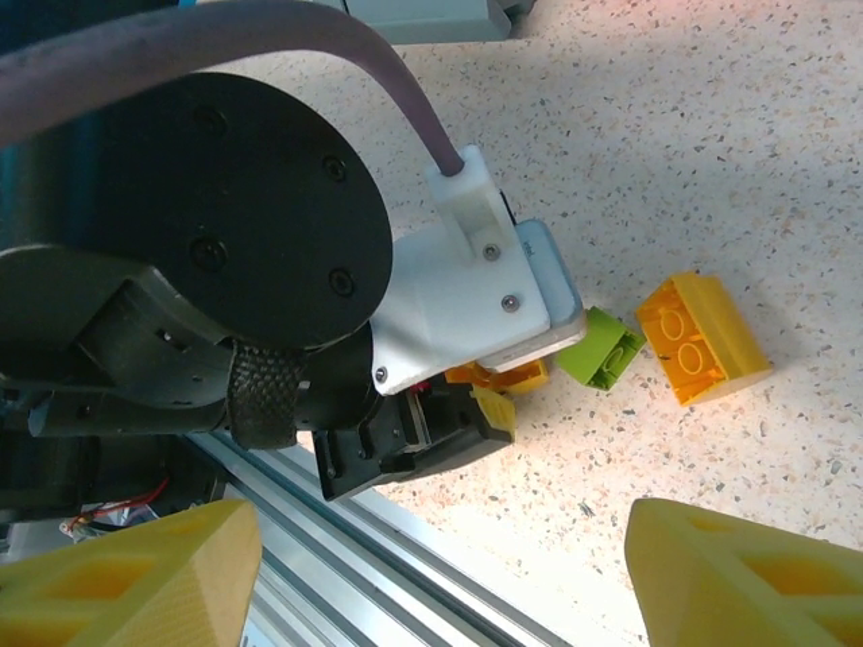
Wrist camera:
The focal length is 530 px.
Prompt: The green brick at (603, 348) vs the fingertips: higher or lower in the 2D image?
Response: higher

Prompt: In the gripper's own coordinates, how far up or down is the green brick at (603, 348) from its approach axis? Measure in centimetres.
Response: 3.7 down

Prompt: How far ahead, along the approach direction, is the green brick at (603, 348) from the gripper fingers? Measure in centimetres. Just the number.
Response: 13.4

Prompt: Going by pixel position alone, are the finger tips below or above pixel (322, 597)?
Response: above

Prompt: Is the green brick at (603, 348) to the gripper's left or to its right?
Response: right

